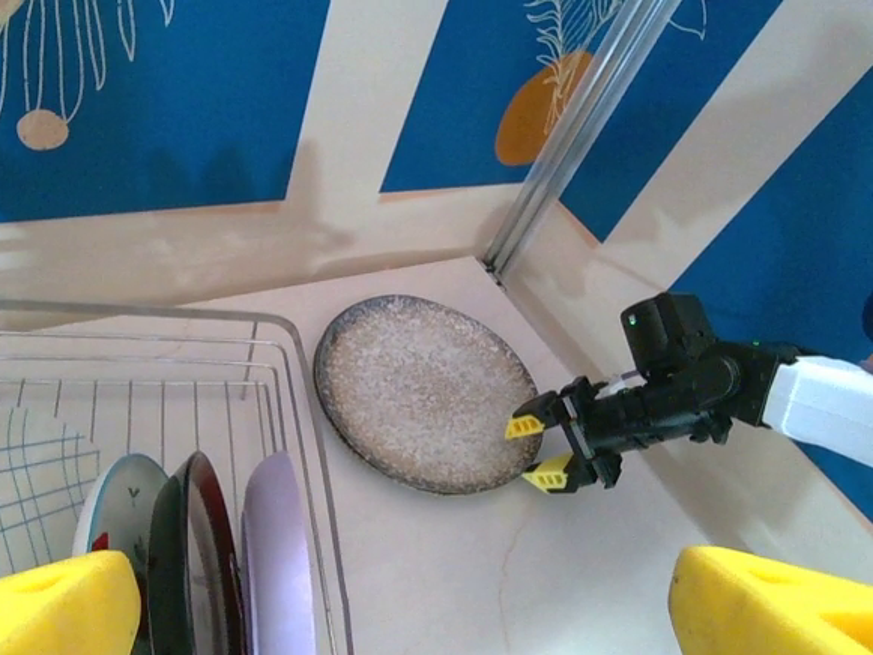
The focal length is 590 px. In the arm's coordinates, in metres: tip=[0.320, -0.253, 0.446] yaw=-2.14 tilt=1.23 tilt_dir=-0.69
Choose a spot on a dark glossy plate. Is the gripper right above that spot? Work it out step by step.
Dark glossy plate: at (187, 654)
Spot straight below the gripper: below the image
Gap right in the image ≈ -0.031 m
Gap up in the image ≈ 0.055 m
Image right, in the arm's axes = (cos(yaw), sin(yaw)) = (cos(-2.14), sin(-2.14)) = (-0.539, -0.842)
Image up, in the arm's axes = (-sin(yaw), cos(yaw)) = (0.842, -0.539)
Move = gap right · image right + gap up · image up = -0.031 · (-0.539, -0.842) + 0.055 · (0.842, -0.539) = (0.063, -0.004) m
Target = tip + move = (0.320, -0.253) + (0.063, -0.004) = (0.383, -0.257) m
Distance to move = √(0.063² + (-0.004)²) = 0.063 m
Lined up (within 0.02 m)? 0.063 ≥ 0.02, so no
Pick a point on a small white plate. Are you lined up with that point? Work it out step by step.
Small white plate: at (119, 504)
Spot straight below the gripper: below the image
Gap right in the image ≈ -0.085 m
Gap up in the image ≈ 0.132 m
Image right, in the arm's axes = (cos(yaw), sin(yaw)) = (cos(-2.14), sin(-2.14)) = (-0.539, -0.842)
Image up, in the arm's axes = (-sin(yaw), cos(yaw)) = (0.842, -0.539)
Move = gap right · image right + gap up · image up = -0.085 · (-0.539, -0.842) + 0.132 · (0.842, -0.539) = (0.157, 0.000) m
Target = tip + move = (0.320, -0.253) + (0.157, 0.000) = (0.477, -0.253) m
Distance to move = √(0.157² + 0.000²) = 0.157 m
Lined up (within 0.02 m)? 0.157 ≥ 0.02, so no
